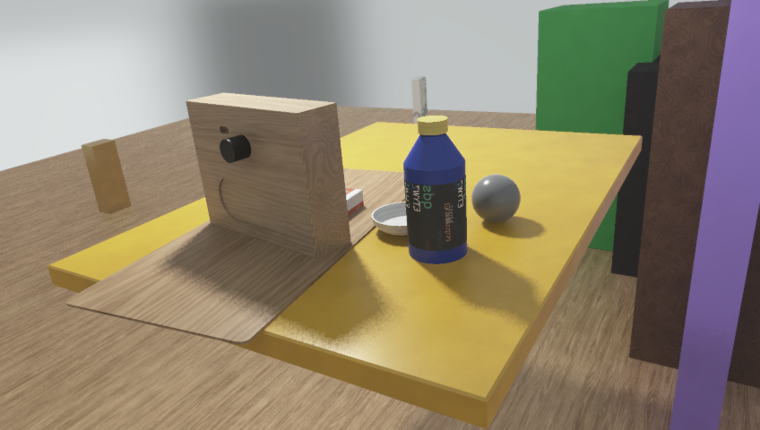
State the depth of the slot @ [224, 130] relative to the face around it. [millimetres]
about 8 millimeters
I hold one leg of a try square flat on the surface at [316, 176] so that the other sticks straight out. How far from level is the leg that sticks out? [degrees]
about 0°
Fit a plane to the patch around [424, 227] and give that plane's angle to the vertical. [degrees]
about 0°
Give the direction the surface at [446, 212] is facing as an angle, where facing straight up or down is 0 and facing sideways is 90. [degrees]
about 90°
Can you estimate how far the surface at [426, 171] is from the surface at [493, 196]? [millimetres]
about 125 millimeters
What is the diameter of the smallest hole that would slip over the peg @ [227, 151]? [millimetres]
about 27 millimeters
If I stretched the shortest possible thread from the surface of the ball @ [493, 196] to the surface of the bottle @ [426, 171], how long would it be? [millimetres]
about 44 millimeters
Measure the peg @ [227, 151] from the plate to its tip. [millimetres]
about 22 millimeters
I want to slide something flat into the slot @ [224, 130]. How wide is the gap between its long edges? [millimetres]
about 8 millimeters
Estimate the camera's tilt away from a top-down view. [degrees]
about 68°
